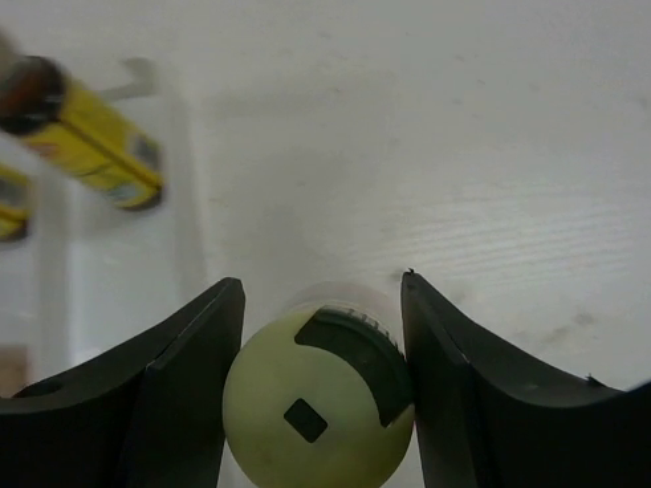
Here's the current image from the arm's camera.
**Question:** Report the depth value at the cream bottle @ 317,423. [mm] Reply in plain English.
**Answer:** The camera is 100mm from the cream bottle @ 317,423.

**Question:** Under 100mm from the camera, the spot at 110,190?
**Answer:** no

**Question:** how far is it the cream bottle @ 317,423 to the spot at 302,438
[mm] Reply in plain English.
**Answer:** Close to 4mm.

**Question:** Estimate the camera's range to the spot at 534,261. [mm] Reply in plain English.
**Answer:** Looks like 276mm.

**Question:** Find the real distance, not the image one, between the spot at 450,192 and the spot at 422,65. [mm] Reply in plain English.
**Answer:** I'd say 83mm.

